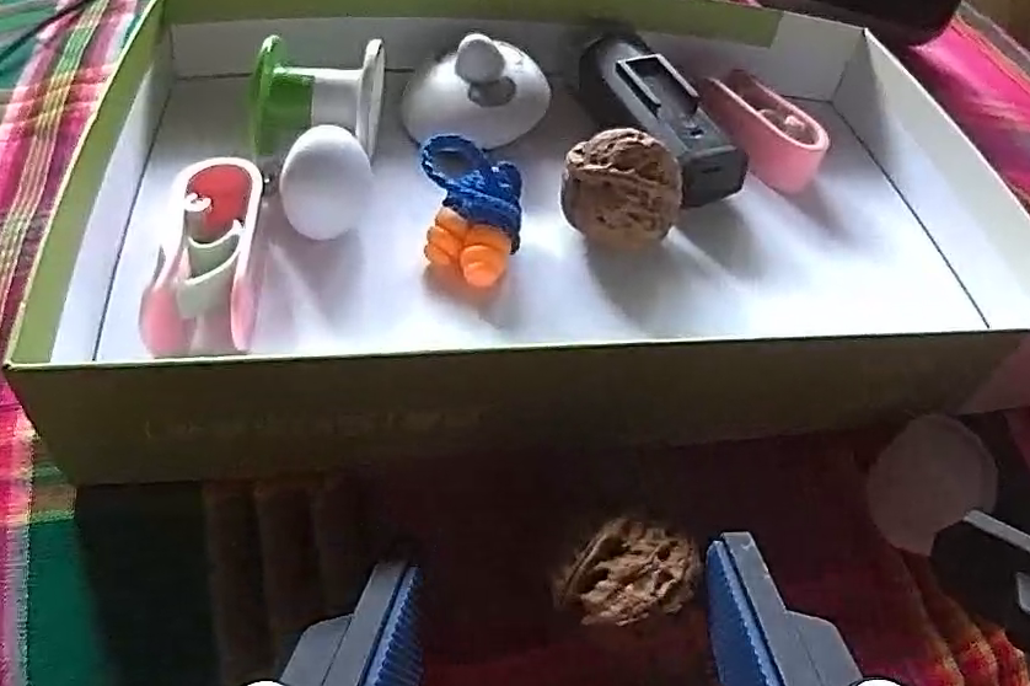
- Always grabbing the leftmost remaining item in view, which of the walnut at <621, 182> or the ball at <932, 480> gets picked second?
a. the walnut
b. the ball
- b. the ball
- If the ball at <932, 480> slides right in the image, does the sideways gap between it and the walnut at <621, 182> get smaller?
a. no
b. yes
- a. no
